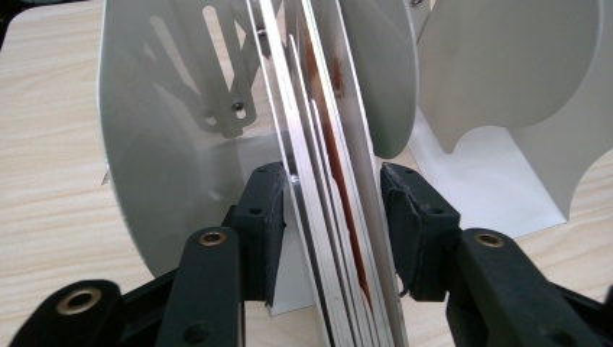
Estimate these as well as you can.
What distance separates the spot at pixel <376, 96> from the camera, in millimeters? about 130 mm
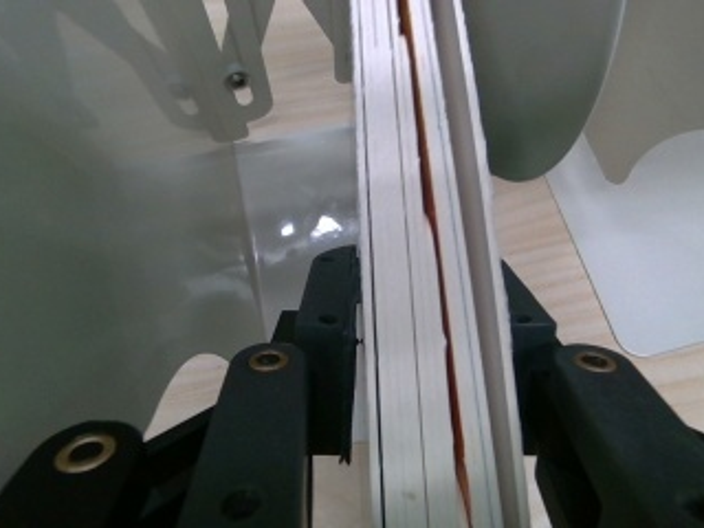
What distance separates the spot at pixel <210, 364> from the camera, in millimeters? about 187 mm
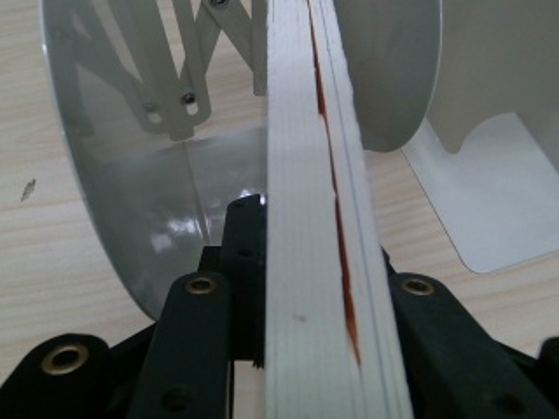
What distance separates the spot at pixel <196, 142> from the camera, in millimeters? about 246 mm
